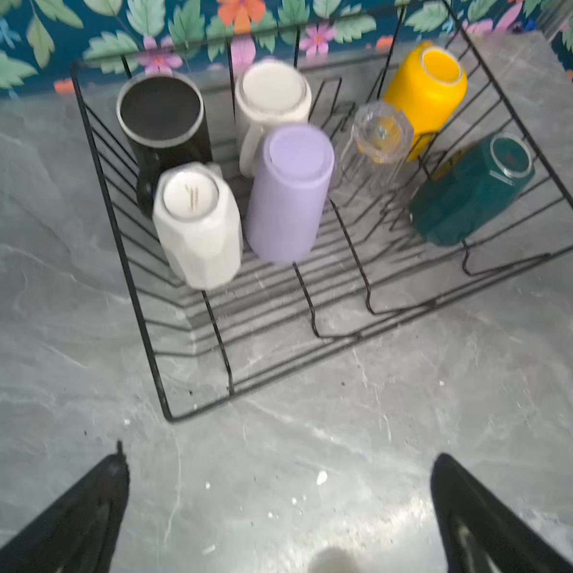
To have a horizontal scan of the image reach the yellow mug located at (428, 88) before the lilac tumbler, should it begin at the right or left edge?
right

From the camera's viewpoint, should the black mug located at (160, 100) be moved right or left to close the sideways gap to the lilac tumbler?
right

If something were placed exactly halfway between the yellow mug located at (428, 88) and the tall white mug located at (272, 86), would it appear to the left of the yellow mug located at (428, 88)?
yes

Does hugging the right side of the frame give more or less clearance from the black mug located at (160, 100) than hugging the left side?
more

